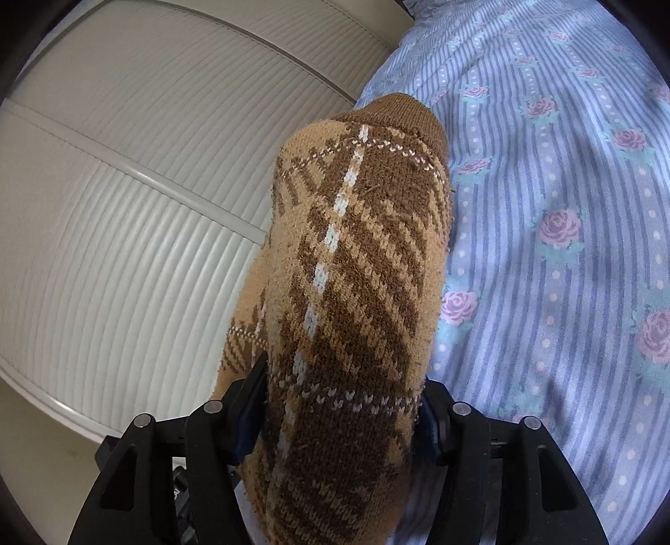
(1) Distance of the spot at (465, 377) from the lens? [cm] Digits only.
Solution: 9.8
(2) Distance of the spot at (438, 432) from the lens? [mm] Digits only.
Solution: 68
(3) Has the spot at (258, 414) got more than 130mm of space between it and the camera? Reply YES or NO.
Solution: NO.
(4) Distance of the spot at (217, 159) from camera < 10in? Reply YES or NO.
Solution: NO.
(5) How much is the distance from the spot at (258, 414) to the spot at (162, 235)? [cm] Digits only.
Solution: 86.0
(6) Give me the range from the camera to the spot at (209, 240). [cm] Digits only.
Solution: 79.3
